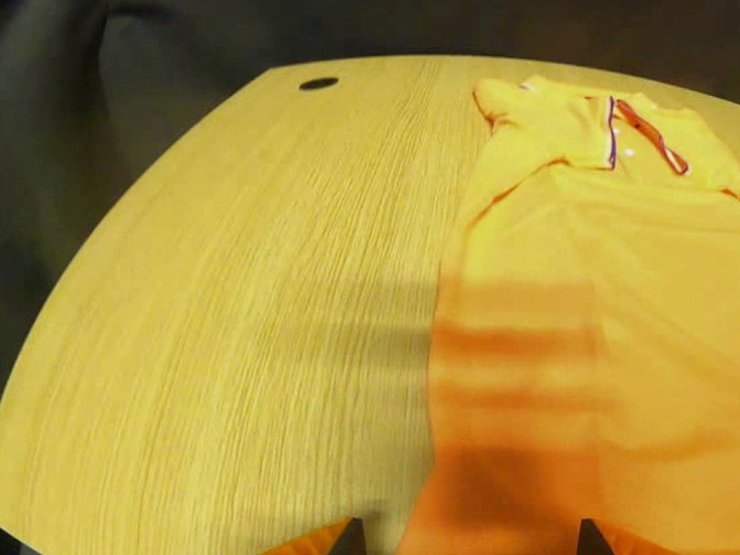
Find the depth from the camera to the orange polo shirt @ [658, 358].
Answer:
The orange polo shirt @ [658, 358] is at a depth of 18 centimetres.
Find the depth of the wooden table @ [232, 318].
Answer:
The wooden table @ [232, 318] is at a depth of 25 centimetres.
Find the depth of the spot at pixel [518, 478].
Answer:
The spot at pixel [518, 478] is at a depth of 15 centimetres.
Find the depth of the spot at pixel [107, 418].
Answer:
The spot at pixel [107, 418] is at a depth of 21 centimetres.
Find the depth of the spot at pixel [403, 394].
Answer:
The spot at pixel [403, 394] is at a depth of 20 centimetres.
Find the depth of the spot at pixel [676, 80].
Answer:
The spot at pixel [676, 80] is at a depth of 52 centimetres.
